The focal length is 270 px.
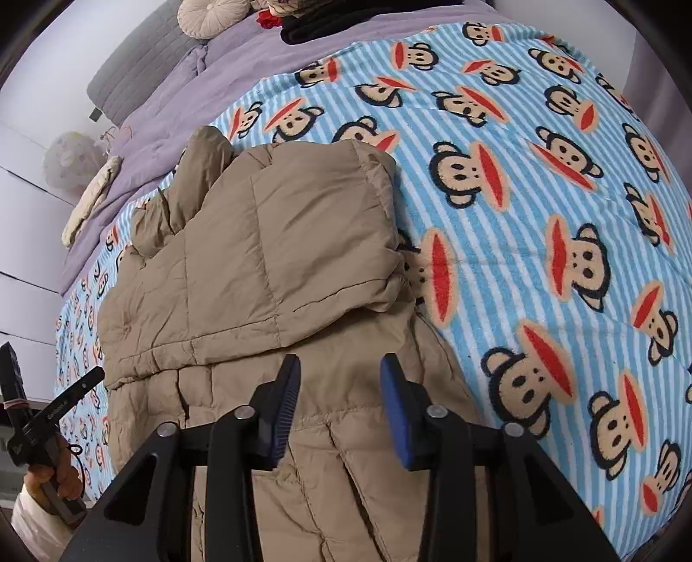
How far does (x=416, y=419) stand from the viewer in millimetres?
74

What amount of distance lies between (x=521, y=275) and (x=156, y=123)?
1013 millimetres

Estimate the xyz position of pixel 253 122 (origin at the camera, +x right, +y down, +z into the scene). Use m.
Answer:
(-0.129, -0.259, 0.324)

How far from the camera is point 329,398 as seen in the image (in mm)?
171

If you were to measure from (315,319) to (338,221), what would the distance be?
0.225 feet

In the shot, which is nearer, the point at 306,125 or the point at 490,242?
the point at 490,242

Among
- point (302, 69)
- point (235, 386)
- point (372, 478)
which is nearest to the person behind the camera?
point (372, 478)

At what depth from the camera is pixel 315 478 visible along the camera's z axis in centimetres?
16.1

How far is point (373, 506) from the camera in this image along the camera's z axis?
0.452 feet

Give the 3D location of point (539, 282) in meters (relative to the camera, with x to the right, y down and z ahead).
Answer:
(0.151, -0.009, 0.159)

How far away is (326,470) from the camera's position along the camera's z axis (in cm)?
16.2

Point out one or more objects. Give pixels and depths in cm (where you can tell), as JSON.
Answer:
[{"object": "jacket", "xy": [259, 259], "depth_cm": 19.5}, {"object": "round cushion", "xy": [207, 15]}]

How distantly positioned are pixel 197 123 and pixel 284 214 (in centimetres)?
46.8

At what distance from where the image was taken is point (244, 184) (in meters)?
0.229

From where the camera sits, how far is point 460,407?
148 millimetres

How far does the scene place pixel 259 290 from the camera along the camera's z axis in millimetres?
190

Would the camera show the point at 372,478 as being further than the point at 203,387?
No

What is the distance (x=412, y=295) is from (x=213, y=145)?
0.283 meters
